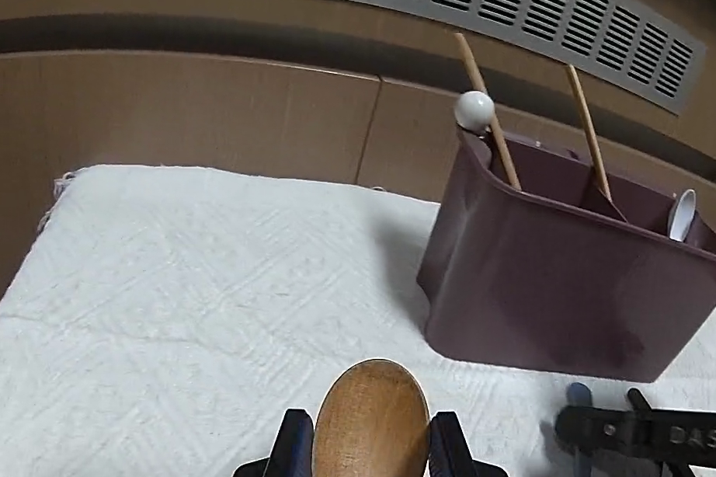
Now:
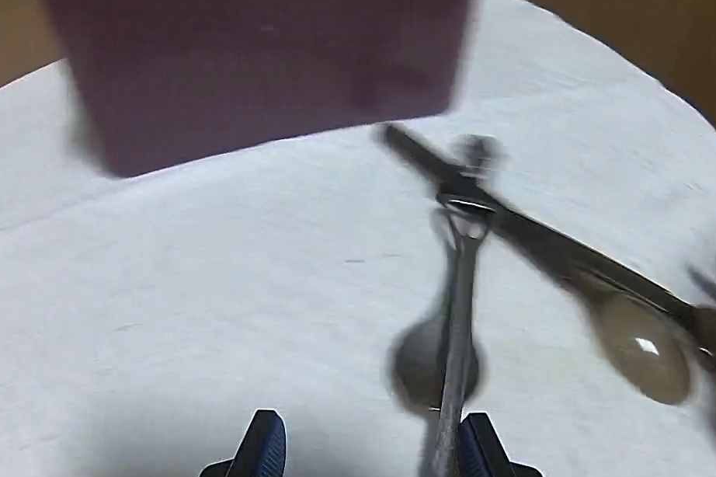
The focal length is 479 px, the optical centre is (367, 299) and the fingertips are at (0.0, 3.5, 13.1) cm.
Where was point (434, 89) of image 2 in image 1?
[652, 365]
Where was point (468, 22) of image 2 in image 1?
[697, 328]
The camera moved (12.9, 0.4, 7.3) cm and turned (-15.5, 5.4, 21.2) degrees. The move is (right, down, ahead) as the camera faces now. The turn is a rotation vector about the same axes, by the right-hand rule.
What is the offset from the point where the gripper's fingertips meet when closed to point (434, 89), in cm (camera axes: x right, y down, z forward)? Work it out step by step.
Match in image 1: (652, 365)
Lens distortion: too large to triangulate
Depth ~ 21.5 cm
Right of the camera ~ 3.2 cm
Down from the camera ~ -10.2 cm
Offset = (right, down, depth) - fingertips = (3.2, -10.2, 21.5) - (0.0, 3.5, 13.1) = (3.2, -13.7, 8.4) cm
Between the fingers? no
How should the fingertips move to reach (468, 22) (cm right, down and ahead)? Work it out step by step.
Match in image 1: (697, 328)
Lens distortion: too large to triangulate
Depth ~ 19.1 cm
Right of the camera ~ 4.7 cm
Down from the camera ~ -12.8 cm
Offset = (right, down, depth) - fingertips = (4.7, -12.8, 19.1) - (0.0, 3.5, 13.1) = (4.7, -16.3, 6.0) cm
Between the fingers? no
